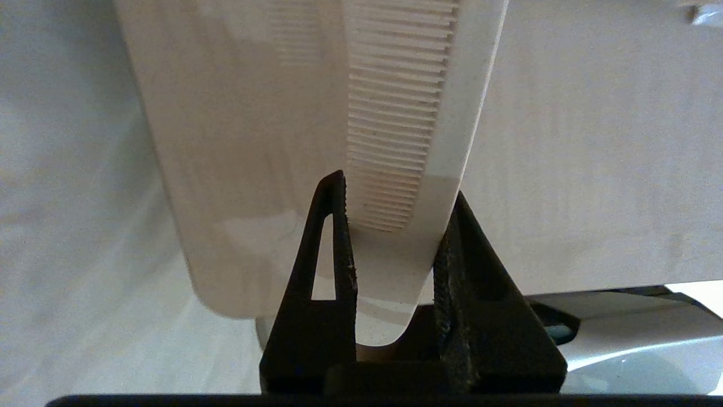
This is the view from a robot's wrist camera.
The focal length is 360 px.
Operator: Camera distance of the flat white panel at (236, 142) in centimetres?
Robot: Roughly 14.4 cm.
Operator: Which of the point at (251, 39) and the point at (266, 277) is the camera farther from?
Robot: The point at (266, 277) is the farther one.
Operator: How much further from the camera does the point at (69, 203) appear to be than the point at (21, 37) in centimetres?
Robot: The point at (69, 203) is farther by 2.1 cm.
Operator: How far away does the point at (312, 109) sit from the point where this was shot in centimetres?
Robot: 14.0 cm or so.
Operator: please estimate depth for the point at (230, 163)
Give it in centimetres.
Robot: 14.8 cm or so.
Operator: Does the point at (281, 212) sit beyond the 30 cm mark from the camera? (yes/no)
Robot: No
